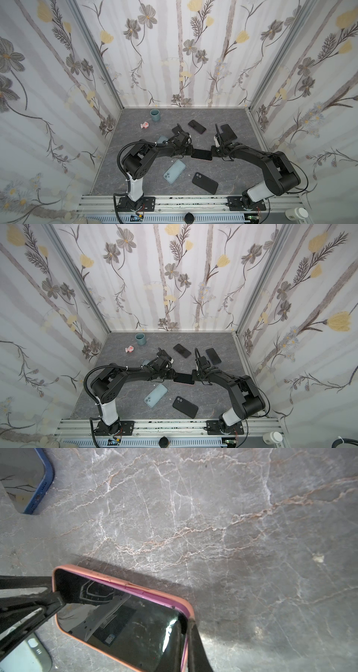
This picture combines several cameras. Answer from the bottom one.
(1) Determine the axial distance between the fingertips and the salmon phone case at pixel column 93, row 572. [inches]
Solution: 1.8 inches.
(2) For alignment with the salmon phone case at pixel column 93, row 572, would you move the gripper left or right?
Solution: Left.
